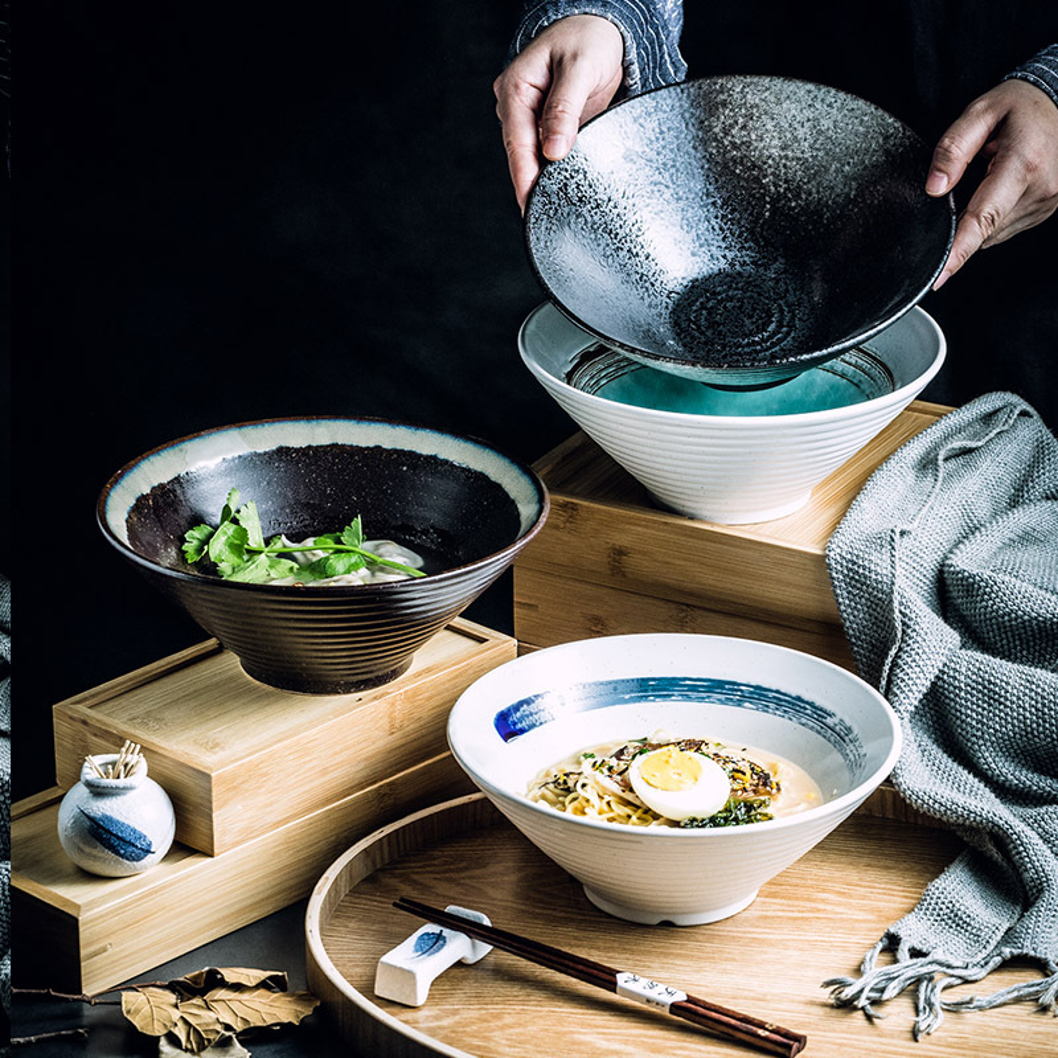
Q1. Distance of the noodles from camera < 1.7 feet?
A1. no

Q2. Estimate the distance from the camera to the white ramen bowl at column 675, row 705. (Unit: feet) A rough figure will do. Write numbers in words.
A2. four feet

Q3. Give the depth of the wooden pedestal block at column 181, row 884 relative to the camera. (Unit: feet) A rough figure will do. Write numbers in words.
A3. four feet

Q4. Has the wooden box at column 269, row 734 got more than 7 feet of space between it and the camera?
A4. no

Q5. Check whether the distance from the camera to the green herb garnish at column 267, row 557 exceeds 2 feet.
A5. yes

Q6. What's the z-distance of the spot at column 447, row 856 from the camera, in feet? A rough figure will do. Write numbers in words.
A6. four feet

Q7. Let me check the distance from the wooden box at column 269, row 734 to the spot at column 889, row 513. (Unit: feet) A rough figure will do. Write numbers in words.
A7. one foot

